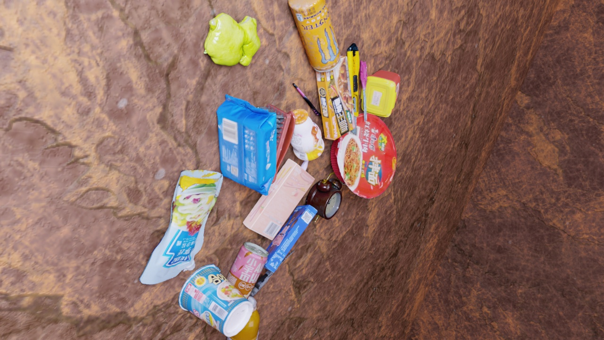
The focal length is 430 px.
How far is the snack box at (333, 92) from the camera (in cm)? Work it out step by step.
Opposite edges: (340, 56), (351, 130)
Actual size parallel to the image plane ≈ 15.1 cm
Apparent size = √((351 - 340)² + (130 - 56)²) = 75 px
Distance from the camera = focal length × actual size / apparent size = 430 × 15.1 / 75 = 86.6 cm
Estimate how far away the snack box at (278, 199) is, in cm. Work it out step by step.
Opposite edges: (305, 164), (256, 233)
Actual size parallel to the image plane ≈ 17.0 cm
Apparent size = √((305 - 256)² + (233 - 164)²) = 85 px
Distance from the camera = focal length × actual size / apparent size = 430 × 17.0 / 85 = 86.0 cm
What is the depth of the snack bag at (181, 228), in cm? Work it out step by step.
Opposite edges: (206, 170), (163, 281)
Actual size parallel to the image plane ≈ 19.1 cm
Apparent size = √((206 - 163)² + (281 - 170)²) = 119 px
Distance from the camera = focal length × actual size / apparent size = 430 × 19.1 / 119 = 69.0 cm
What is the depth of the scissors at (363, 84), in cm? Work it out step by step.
Opposite edges: (364, 61), (364, 121)
Actual size parallel to the image plane ≈ 13.0 cm
Apparent size = 121 - 61 = 60 px
Distance from the camera = focal length × actual size / apparent size = 430 × 13.0 / 60 = 93.2 cm
